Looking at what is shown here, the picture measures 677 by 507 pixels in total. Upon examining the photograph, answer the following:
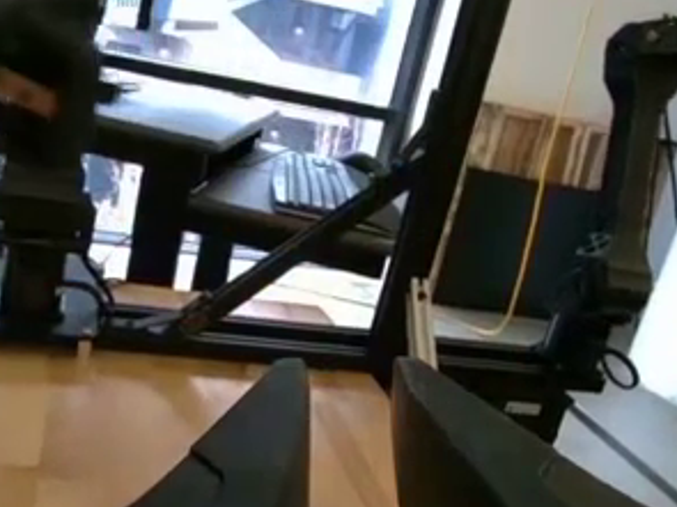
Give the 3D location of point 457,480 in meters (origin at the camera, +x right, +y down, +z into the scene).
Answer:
(0.012, 0.023, 0.076)

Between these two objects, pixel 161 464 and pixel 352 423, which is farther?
pixel 352 423

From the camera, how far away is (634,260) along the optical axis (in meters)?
0.835

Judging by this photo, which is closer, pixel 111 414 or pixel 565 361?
pixel 111 414

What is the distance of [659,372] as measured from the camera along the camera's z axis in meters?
3.609

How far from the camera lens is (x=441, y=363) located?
31.94 inches

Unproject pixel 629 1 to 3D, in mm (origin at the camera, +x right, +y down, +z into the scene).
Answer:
(1214, -1062, 3241)

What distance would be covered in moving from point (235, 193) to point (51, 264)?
48.1cm

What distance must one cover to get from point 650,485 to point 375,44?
2258 millimetres

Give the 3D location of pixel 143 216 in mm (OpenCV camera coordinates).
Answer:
(-290, -54, 1076)

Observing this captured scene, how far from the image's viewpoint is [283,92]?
3536 millimetres

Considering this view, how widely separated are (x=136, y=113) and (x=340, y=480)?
28.30 inches

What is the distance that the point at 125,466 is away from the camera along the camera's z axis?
1.761ft

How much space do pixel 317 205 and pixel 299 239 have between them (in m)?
0.408

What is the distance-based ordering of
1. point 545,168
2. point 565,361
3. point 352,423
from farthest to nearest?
point 545,168 → point 565,361 → point 352,423

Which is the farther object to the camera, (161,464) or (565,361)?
(565,361)

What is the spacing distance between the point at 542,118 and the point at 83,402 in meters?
3.060

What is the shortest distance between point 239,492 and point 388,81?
3777mm

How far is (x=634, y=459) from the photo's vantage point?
2.898 meters

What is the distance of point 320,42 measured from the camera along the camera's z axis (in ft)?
11.621

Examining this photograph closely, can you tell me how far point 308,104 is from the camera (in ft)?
11.825

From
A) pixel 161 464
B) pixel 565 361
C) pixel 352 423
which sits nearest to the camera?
pixel 161 464

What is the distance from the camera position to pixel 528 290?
11.903 ft
